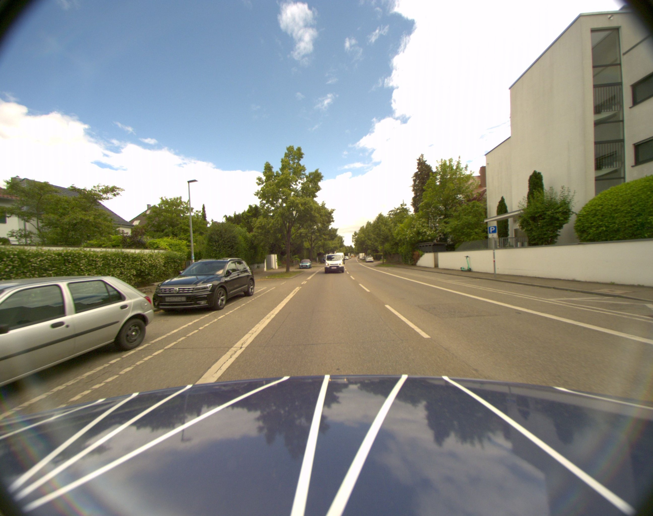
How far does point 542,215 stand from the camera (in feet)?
37.8

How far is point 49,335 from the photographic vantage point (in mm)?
2941

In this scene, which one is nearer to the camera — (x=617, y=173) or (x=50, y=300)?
(x=50, y=300)

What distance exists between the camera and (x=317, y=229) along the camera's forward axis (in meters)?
40.3

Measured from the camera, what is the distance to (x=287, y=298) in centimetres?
996

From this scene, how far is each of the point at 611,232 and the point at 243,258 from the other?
21729 millimetres

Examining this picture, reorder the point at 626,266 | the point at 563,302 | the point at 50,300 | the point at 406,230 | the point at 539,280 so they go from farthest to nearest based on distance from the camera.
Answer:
1. the point at 406,230
2. the point at 539,280
3. the point at 626,266
4. the point at 563,302
5. the point at 50,300

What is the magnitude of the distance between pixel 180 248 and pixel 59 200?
196 inches

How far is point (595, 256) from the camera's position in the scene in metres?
9.19

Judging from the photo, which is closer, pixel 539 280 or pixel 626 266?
pixel 626 266

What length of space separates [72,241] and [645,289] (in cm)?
2176

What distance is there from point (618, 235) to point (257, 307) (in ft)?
46.9

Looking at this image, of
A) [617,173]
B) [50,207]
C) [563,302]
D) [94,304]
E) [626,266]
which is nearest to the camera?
[94,304]

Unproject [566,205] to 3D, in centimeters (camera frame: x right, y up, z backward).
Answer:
(1167, 269, -1119)

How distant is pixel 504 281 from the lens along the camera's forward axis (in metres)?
12.5

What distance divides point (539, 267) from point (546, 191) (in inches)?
222

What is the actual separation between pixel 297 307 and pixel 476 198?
2819 centimetres

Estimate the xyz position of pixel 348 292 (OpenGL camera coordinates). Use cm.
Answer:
(101, -153, -1096)

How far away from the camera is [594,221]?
987 cm

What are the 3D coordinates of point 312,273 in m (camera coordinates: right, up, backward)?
(-1.65, -1.39, -24.88)

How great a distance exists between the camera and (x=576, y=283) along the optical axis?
391 inches

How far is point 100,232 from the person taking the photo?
34.7 feet

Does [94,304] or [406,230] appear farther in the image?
[406,230]
